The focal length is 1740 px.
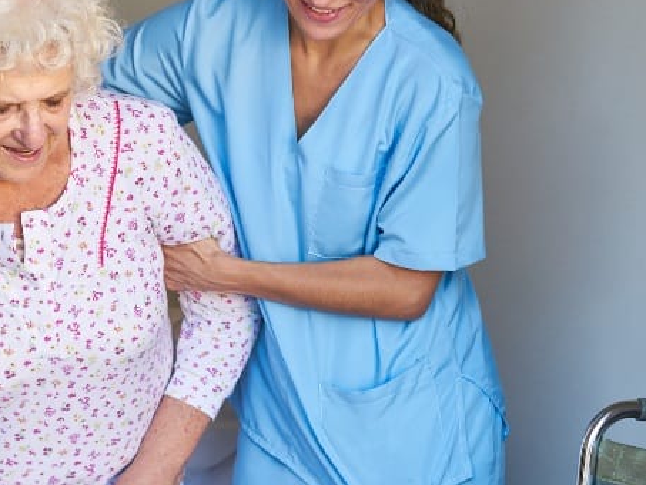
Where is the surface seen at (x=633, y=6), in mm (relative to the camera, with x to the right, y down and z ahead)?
(513, -390, 2855)

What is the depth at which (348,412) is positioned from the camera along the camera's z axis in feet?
7.86

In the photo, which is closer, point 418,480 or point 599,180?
point 418,480

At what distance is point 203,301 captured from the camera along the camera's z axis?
2364 mm

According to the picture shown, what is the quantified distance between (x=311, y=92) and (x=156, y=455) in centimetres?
55

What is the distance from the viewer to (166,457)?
92.4 inches

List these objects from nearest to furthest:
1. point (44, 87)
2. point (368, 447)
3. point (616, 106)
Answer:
point (44, 87) < point (368, 447) < point (616, 106)

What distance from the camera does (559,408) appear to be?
3058 millimetres

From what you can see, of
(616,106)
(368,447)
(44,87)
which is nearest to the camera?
(44,87)

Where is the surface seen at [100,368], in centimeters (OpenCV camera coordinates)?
(-28, 16, 223)

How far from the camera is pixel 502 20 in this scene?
3.10 metres

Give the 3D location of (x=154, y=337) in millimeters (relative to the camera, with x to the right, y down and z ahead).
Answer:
(-217, 123, 2271)

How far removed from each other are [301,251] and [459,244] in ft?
0.75

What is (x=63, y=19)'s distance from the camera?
2.03 metres

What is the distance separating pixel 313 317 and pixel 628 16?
2.78ft

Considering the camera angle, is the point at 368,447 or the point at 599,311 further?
the point at 599,311

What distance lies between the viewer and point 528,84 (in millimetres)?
3062

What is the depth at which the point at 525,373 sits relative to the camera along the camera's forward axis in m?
3.12

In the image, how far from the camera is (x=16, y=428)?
2.25m

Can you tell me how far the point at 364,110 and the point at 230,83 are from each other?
20 centimetres

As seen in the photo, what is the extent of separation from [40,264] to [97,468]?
32 cm

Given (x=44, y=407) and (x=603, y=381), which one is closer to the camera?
(x=44, y=407)

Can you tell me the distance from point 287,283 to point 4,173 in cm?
43
